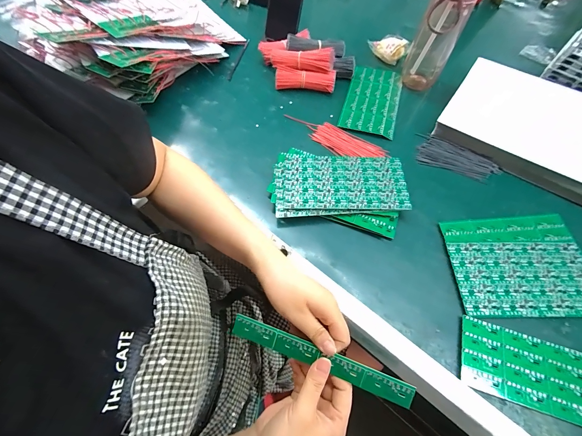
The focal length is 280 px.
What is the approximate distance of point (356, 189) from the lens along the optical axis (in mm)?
425

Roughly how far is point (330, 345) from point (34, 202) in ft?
0.870

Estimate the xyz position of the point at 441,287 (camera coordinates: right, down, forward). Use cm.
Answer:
(20.9, 9.6, 38.2)

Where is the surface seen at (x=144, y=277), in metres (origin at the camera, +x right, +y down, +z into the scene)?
(-0.116, 0.047, 0.218)

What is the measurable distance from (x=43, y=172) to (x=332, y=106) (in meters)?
0.492

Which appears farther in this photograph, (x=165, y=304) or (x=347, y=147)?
(x=347, y=147)

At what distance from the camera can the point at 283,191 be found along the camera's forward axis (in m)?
0.426

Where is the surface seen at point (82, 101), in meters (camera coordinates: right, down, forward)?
(-0.168, -0.093, 0.222)

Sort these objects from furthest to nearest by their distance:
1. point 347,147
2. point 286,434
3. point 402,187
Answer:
point 347,147, point 402,187, point 286,434

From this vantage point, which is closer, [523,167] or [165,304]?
[165,304]

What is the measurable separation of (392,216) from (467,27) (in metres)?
0.728

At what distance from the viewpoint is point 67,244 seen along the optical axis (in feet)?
0.585

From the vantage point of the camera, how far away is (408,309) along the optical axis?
0.366 m

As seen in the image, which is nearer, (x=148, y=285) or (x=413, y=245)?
(x=148, y=285)

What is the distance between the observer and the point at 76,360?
0.177 metres

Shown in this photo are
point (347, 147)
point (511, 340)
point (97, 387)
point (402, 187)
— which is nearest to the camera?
point (97, 387)

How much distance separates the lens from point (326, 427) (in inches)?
10.37

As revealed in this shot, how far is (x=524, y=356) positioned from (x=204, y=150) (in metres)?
0.550

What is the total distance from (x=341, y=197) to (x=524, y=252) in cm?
26.9

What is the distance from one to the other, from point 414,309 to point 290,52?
507mm

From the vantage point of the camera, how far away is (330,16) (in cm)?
91.9

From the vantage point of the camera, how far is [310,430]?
0.259m

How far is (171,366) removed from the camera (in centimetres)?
23.1
